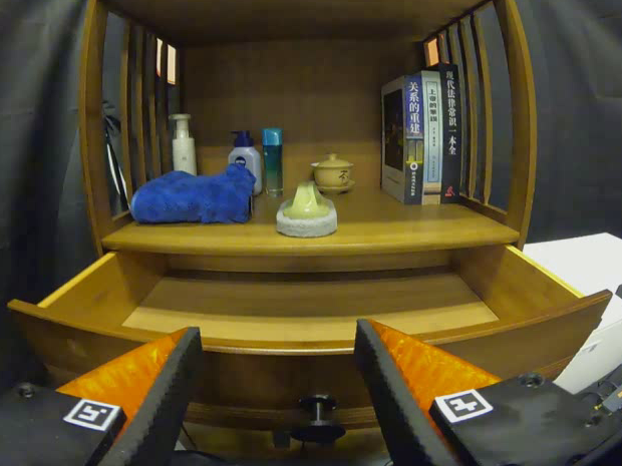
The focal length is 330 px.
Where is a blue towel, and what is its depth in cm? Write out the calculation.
Position in the image: (181, 197)
Edge pixels: (135, 193), (252, 193)
Size in the image = 252 - 135 = 117 px
Actual size ≈ 16.3 cm
Distance from the camera = focal length × actual size / size in the image = 330 × 16.3 / 117 = 46.0 cm
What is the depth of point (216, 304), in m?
0.436
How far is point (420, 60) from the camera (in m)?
0.624
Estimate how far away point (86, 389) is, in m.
0.079
